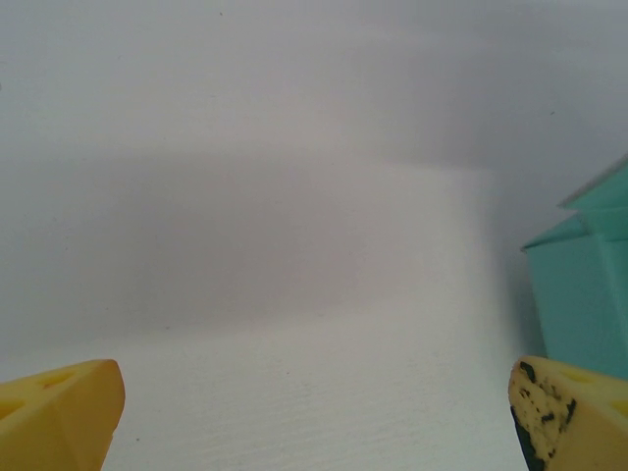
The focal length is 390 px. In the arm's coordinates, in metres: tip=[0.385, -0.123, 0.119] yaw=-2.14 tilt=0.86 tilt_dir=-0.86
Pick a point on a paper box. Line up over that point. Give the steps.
Paper box: at (587, 285)
Where the gripper would land: (250, 378)
Gap right in the picture: about 0.143 m
Gap up in the picture: about 0.039 m
Picture right, in the arm's axes = (cos(yaw), sin(yaw)) = (cos(-2.14), sin(-2.14)) = (-0.539, -0.842)
Picture up, in the arm's axes = (-sin(yaw), cos(yaw)) = (0.842, -0.539)
Move = gap right * picture right + gap up * picture up = 0.143 * (-0.539, -0.842) + 0.039 * (0.842, -0.539) = (-0.044, -0.141) m
Target = tip + move = (0.385, -0.123) + (-0.044, -0.141) = (0.341, -0.264) m
Distance to move = sqrt((-0.044)^2 + (-0.141)^2) = 0.148 m
Lined up already (within 0.02 m)? 0.148 >= 0.02, so no
